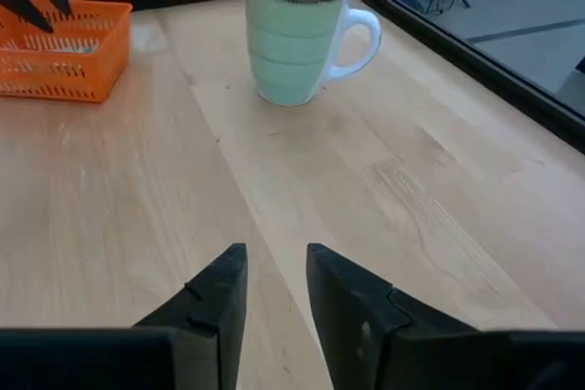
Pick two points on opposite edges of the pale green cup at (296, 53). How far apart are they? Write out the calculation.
Real size: about 11.1 cm
Edge pixels: (249, 53), (376, 53)
Size in the image = 376 - 249 = 127 px
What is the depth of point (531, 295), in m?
0.22
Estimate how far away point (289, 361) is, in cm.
19.2
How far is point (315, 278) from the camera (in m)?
0.10
